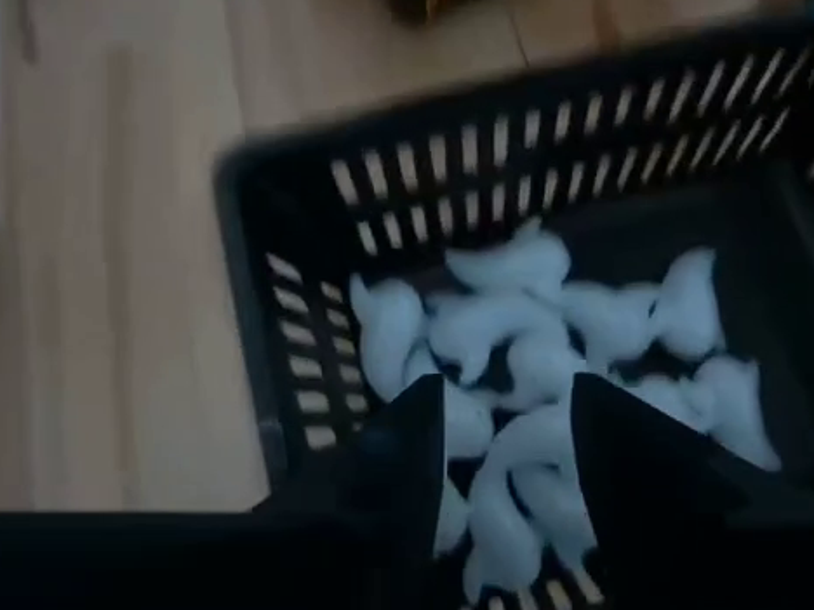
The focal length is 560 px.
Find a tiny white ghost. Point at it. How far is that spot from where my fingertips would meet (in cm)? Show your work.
Where the fingertips would meet: at (508, 393), depth ~ 10.9 cm
Tiny white ghost: at (386, 306), depth ~ 13.4 cm
Ahead = object depth - fingertip depth = 13.4 - 10.9 = 2.5 cm
Right of the fingertips ~ -2.7 cm
Down from the fingertips ~ -1.6 cm
Distance = sqrt(ahead**2 + right**2 + down**2) = sqrt(2.5**2 + (-2.7)**2 + (-1.6)**2) = 4.0 cm
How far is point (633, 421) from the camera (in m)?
0.082
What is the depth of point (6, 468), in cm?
14.5
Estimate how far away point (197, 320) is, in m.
0.153
